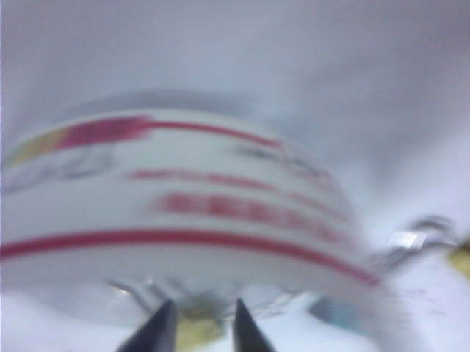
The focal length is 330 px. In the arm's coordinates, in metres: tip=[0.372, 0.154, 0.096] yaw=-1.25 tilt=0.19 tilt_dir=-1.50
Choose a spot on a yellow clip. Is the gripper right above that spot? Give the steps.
Yellow clip: pixel (192, 330)
Spot straight below the gripper: (205, 280)
Error right in the picture ≈ -0.006 m
Error up in the picture ≈ -0.028 m
Picture right, in the arm's axes = (cos(yaw), sin(yaw)) = (cos(-1.25), sin(-1.25)) = (0.315, -0.949)
Picture up, in the arm's axes = (-sin(yaw), cos(yaw)) = (0.949, 0.315)
Move = error right × picture right + error up × picture up = -0.006 × (0.315, -0.949) + (-0.028) × (0.949, 0.315) = (-0.028, -0.003) m
New position = tip + move = (0.372, 0.154) + (-0.028, -0.003) = (0.344, 0.151) m
Length of the move = √((-0.028)² + (-0.003)²) = 0.028 m
Lined up (within 0.02 m)? 0.028 ≥ 0.02, so no
